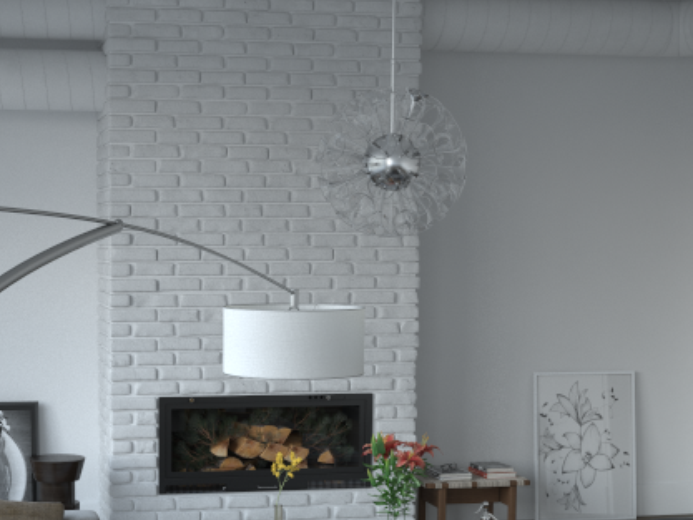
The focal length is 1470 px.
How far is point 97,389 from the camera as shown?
8.09m

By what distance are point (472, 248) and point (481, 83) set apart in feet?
3.09

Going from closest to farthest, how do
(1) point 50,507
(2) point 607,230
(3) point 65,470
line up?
(1) point 50,507
(3) point 65,470
(2) point 607,230

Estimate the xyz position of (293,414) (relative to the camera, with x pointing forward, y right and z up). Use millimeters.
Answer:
(7792, -282, -821)

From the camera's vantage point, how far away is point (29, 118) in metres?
7.97

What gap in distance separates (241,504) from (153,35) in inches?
97.2

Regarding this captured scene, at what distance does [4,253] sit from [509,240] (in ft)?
9.56

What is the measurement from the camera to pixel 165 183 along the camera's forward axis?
24.8ft

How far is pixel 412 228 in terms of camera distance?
5.42 meters

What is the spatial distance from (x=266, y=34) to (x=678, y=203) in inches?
112

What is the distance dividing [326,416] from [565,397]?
5.54 ft

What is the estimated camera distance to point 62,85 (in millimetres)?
7544

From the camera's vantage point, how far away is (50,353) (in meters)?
8.02

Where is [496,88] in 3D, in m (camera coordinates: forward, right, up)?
(8.68, 0.85, 0.98)

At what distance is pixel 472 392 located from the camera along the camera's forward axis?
8.68m

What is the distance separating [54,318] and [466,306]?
7.83 ft

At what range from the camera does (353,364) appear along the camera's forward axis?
4.37 meters

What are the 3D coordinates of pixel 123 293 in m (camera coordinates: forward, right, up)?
(7.54, -1.15, -0.17)

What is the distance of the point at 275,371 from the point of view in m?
4.28

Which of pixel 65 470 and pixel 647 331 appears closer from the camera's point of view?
pixel 65 470

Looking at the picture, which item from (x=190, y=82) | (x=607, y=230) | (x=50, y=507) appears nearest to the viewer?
(x=50, y=507)

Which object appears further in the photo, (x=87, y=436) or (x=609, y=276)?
(x=609, y=276)

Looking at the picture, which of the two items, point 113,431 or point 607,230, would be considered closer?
point 113,431
